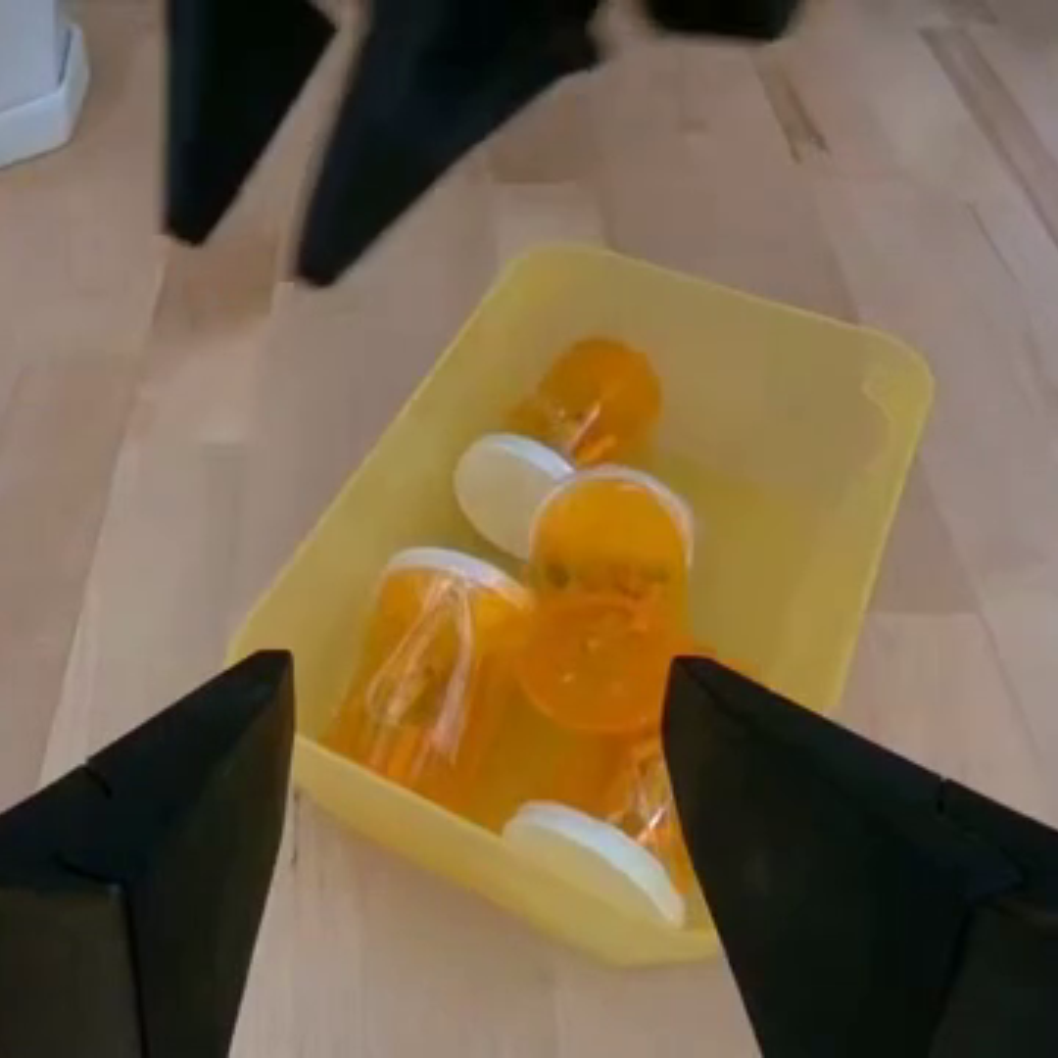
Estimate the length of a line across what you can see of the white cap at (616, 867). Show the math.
Actual size ≈ 3.9 cm
Edges: (516, 815), (683, 902)
Size in pixels = √((683 − 516)² + (902 − 815)²) = 188 px
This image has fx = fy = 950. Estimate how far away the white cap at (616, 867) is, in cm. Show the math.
Depth = focal length × actual size ÷ size in pixels = 950 × 3.9 ÷ 188 = 19.7 cm
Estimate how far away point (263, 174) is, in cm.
44.7
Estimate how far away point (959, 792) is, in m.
0.071
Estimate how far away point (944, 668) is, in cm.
28.5
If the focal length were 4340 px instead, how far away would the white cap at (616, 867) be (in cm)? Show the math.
Depth = focal length × actual size ÷ size in pixels = 4340 × 3.9 ÷ 188 = 90.0 cm
